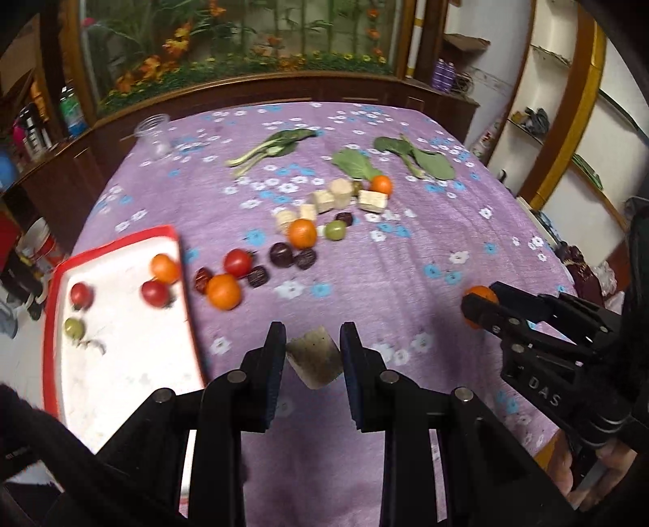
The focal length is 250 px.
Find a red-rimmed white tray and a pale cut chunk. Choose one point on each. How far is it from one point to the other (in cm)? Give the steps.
Red-rimmed white tray: pixel (121, 365), depth ≈ 18.7 cm
Pale cut chunk: pixel (314, 358), depth ≈ 11.6 cm
Gap in the image plane ≈ 20.6 cm
Depth gap = 18.7 - 11.6 = 7.1 cm
Straight-line distance = √(gap in the image plane² + depth gap²) = √(20.6² + 7.1²) = 21.8 cm
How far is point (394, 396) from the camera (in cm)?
6.8
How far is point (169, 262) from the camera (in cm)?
24.0
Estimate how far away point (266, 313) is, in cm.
24.4
